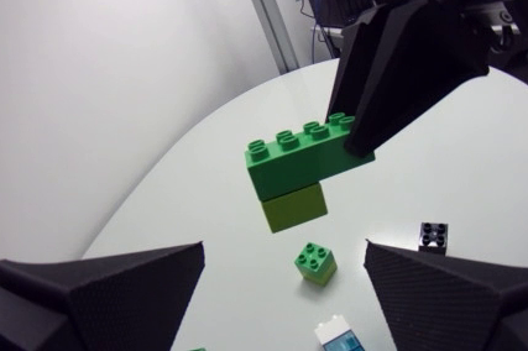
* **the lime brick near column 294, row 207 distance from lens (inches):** 5.5
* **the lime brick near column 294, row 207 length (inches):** 1.2
